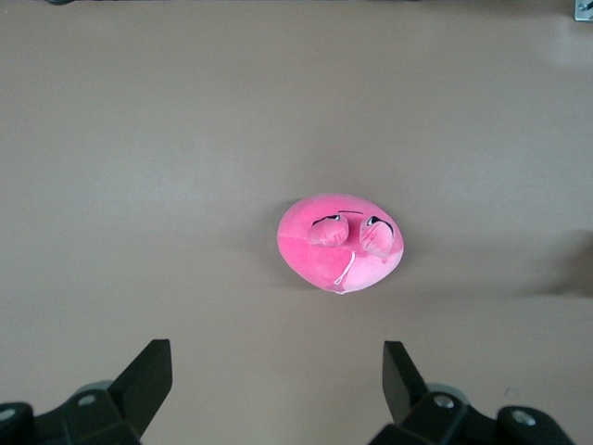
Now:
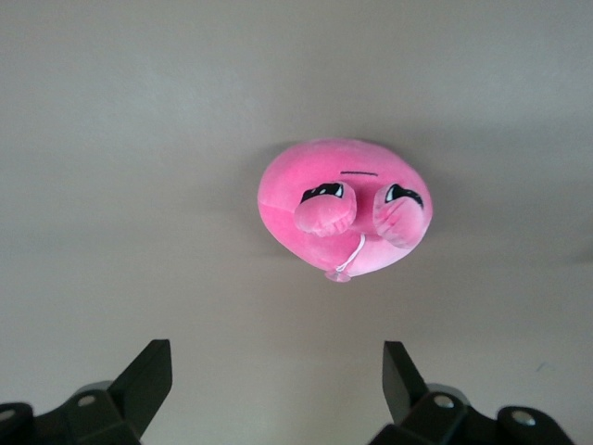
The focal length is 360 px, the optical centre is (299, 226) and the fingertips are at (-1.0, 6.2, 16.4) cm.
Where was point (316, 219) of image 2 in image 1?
[323, 232]
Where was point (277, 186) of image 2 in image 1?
[293, 222]
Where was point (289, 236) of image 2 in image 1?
[300, 260]
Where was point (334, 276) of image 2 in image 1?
[332, 290]
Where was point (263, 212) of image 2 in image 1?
[281, 243]
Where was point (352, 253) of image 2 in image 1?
[346, 267]
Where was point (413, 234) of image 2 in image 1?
[386, 244]
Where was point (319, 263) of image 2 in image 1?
[321, 280]
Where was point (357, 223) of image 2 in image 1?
[349, 243]
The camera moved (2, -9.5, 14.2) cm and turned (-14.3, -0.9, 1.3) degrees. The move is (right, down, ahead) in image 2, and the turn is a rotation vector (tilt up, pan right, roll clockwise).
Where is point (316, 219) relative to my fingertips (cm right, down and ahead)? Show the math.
Same point in image 1: (323, 232)
Lens distortion: small
Without the rotation = (323, 232) rotated by (14.3, 0.9, -1.3) degrees = (329, 140)
Disparity in y = 140 - 219 = -79 px
Pixels from centre = 140 - 226 = -86 px
Depth = (focal length × move down - pixels from centre × move ahead) / disparity = (360 × (-9.5) - (-86) × 14.2) / (-79) = (-3420 - (-1221.2)) / (-79) = -2198.8 / (-79) = 27.8 cm
Right of the camera = (x - centre x) × depth / focal length = (316 - 299) × 27.8 / 360 = 1.3 cm
Down from the camera = (y - centre y) × depth / focal length = (219 - 226) × 27.8 / 360 = -0.5 cm
Offset = (right, down, depth) - fingertips = (1.3, -0.5, 27.8) - (-1.0, 6.2, 16.4) = (2.3, -6.7, 11.4) cm
If I closed now, would that point be between the fingertips? no
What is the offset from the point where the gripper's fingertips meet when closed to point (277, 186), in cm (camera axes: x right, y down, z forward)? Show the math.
Same point in image 1: (293, 222)
Lens distortion: small
Without the rotation = (293, 222) rotated by (14.3, 0.9, -1.3) degrees = (297, 130)
Disparity in y = 130 - 186 = -56 px
Pixels from centre = 130 - 226 = -96 px
Depth = (focal length × move down - pixels from centre × move ahead) / disparity = (360 × (-9.5) - (-96) × 14.2) / (-56) = (-3420 - (-1363.2)) / (-56) = -2056.8 / (-56) = 36.7 cm
Right of the camera = (x - centre x) × depth / focal length = (277 - 299) × 36.7 / 360 = -2.2 cm
Down from the camera = (y - centre y) × depth / focal length = (186 - 226) × 36.7 / 360 = -4.1 cm
Offset = (right, down, depth) - fingertips = (-2.2, -4.1, 36.7) - (-1.0, 6.2, 16.4) = (-1.2, -10.3, 20.3) cm
If I closed now, would that point be between the fingertips? no
